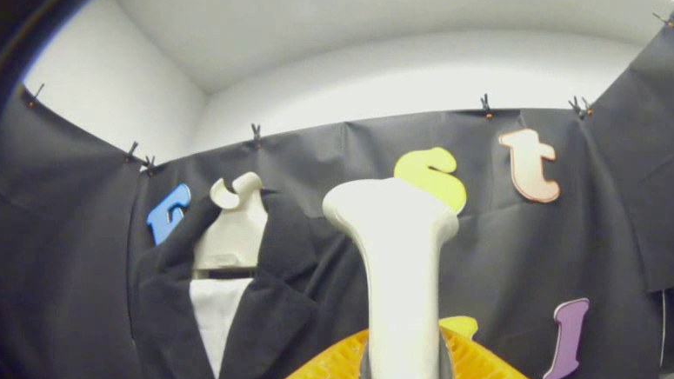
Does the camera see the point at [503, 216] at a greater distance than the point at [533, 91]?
no
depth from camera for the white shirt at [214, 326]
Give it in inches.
10 inches
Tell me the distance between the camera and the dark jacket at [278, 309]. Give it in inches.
9 inches
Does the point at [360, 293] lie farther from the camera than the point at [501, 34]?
no
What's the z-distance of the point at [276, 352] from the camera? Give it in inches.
8 inches
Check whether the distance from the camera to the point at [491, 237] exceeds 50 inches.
no
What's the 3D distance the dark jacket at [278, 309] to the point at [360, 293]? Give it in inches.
3 inches
